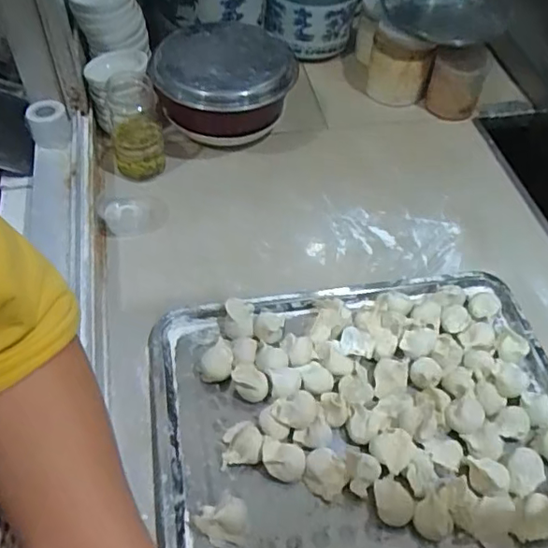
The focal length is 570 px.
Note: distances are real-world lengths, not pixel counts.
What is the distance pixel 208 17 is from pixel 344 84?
0.26m

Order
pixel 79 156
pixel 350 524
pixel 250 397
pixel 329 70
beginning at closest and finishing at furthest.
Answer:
pixel 350 524 → pixel 250 397 → pixel 79 156 → pixel 329 70

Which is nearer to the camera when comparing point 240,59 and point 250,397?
point 250,397

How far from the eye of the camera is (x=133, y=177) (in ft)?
2.57

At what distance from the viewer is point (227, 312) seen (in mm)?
629

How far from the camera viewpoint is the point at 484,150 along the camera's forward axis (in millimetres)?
893

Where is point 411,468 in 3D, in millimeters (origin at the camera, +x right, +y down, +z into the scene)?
(132, 186, 544)

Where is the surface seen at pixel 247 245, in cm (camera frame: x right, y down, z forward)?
(-3.4, -3.7, 73.4)

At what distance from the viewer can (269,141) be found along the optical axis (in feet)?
2.80

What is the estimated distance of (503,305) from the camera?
0.69 metres

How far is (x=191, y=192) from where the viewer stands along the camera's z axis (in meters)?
0.78

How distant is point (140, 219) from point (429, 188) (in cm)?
41.6

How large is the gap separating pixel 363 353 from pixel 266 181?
309mm

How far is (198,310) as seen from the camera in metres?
0.65

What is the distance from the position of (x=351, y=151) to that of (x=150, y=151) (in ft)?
1.02

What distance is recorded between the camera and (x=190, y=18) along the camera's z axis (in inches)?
33.08

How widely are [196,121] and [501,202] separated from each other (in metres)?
0.44

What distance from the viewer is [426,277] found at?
701 millimetres

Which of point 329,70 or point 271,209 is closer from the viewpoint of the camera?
point 271,209

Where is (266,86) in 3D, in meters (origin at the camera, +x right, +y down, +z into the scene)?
(-0.010, -0.242, 0.733)

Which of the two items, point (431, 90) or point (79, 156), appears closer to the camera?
point (79, 156)

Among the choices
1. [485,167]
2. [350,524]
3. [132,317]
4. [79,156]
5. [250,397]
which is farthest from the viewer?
[485,167]

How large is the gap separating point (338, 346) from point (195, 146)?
389 mm
